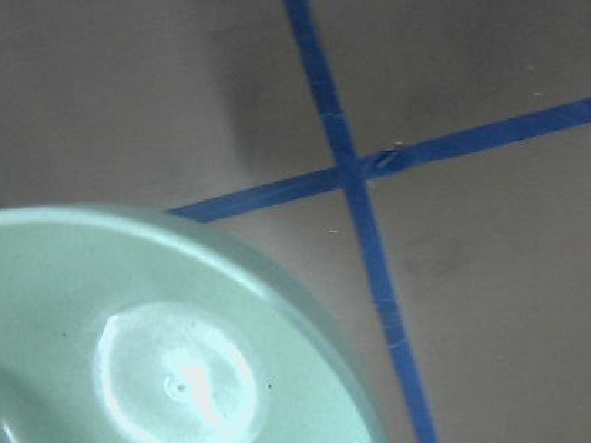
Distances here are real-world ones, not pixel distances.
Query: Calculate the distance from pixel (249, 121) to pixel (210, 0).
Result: Approx. 4.9 centimetres.
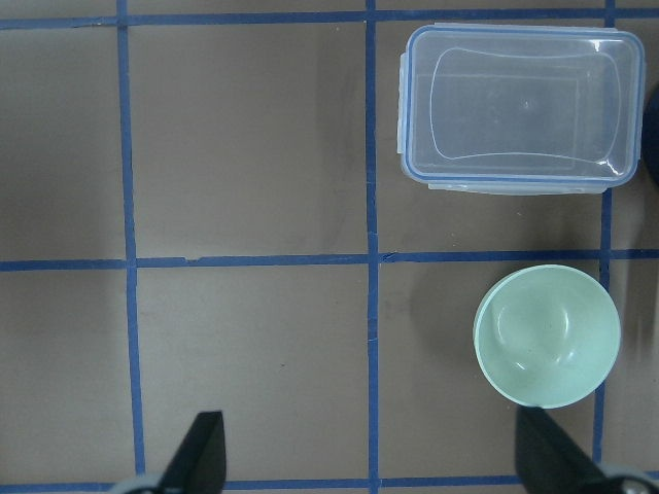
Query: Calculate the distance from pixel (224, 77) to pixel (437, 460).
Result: Approx. 44.6 centimetres.
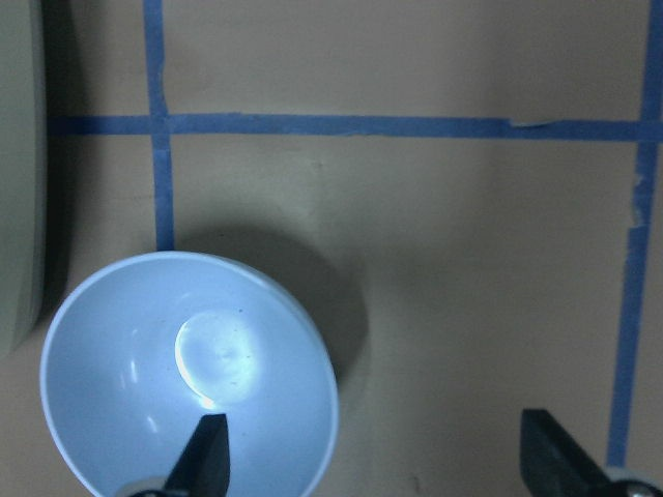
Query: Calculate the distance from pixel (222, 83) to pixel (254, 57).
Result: Approx. 2.0 centimetres.
